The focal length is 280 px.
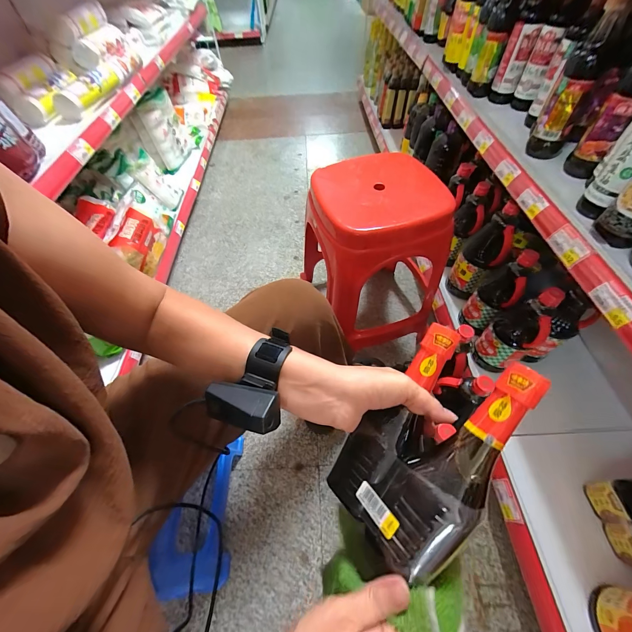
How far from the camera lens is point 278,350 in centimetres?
27.4

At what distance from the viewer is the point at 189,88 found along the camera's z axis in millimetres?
1563

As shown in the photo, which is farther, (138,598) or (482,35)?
(482,35)

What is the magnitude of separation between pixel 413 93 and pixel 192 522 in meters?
1.88

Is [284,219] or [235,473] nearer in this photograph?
[235,473]

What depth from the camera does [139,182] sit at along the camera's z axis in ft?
3.28

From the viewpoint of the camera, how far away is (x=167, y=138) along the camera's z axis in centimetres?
118.9

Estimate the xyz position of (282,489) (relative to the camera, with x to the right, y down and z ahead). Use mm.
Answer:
(-80, 419, 682)

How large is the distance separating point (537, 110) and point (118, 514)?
989mm

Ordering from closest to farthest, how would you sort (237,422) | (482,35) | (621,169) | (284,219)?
(237,422), (621,169), (482,35), (284,219)

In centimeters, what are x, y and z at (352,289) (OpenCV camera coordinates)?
(8.1, -5.9, 63.6)

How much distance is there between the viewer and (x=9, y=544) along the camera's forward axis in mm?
137

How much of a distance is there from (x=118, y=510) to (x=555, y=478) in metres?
0.78

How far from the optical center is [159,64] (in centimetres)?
104.3

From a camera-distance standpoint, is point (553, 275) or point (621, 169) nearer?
point (621, 169)

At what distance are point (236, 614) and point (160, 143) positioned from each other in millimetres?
1531

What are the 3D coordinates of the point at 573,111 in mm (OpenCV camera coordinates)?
(491, -389, 538)

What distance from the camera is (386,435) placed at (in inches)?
10.71

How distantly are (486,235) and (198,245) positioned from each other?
101.3cm

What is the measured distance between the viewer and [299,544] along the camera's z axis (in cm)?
62.2

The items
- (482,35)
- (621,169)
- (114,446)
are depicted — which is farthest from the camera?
(482,35)

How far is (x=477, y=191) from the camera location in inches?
29.94

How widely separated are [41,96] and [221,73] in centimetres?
131.7
